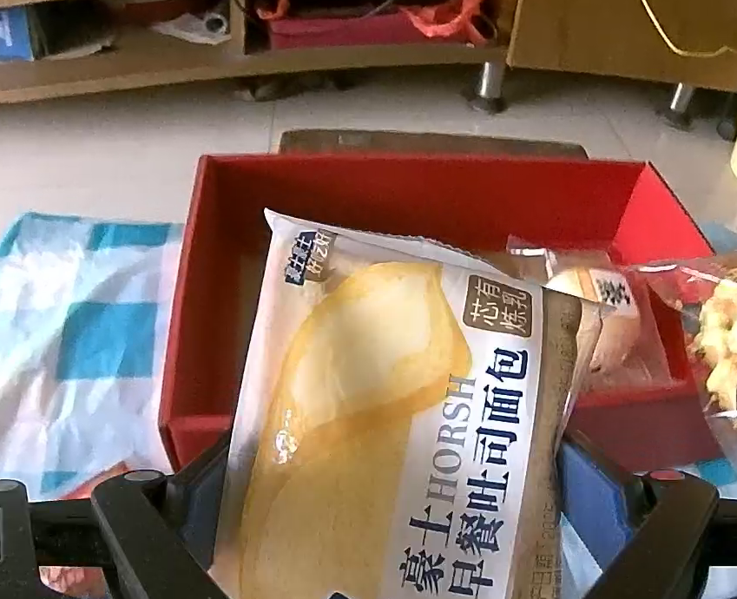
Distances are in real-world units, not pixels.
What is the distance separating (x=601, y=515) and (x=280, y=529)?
0.202 ft

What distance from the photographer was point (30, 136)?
0.951 meters

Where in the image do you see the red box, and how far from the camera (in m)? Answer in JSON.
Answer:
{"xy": [420, 190], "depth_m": 0.382}

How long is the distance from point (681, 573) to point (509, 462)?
66 mm

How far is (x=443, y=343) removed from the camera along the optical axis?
0.476ft

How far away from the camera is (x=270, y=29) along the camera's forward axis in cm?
90.0

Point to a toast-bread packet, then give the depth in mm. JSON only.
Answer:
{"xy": [403, 437], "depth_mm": 134}

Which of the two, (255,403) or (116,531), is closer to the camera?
(116,531)

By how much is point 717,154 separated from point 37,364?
1.117m

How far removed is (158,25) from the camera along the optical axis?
97.3 centimetres

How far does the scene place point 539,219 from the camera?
0.405 metres

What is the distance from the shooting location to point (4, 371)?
0.312 metres

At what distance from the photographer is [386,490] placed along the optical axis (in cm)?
12.9

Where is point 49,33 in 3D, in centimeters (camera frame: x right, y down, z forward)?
(-51.8, -42.2, 89.0)

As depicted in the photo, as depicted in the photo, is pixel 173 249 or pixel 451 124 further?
pixel 451 124

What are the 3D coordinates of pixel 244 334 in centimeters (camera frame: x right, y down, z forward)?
(-6.7, 1.9, 34.9)

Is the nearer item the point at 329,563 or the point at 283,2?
the point at 329,563

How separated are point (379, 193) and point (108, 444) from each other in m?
0.207

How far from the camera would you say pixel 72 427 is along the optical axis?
29.7 cm
